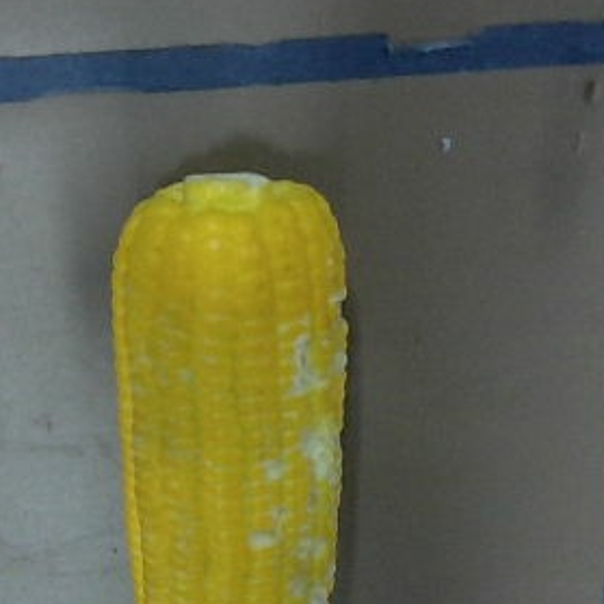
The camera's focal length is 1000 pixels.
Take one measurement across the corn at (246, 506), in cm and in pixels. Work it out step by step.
Actual size ≈ 4.7 cm
Endpoints: (126, 506), (336, 506)
Size in the image = 336 − 126 = 210 px
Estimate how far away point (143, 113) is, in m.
0.232
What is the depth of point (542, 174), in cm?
23.9
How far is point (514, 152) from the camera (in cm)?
23.7
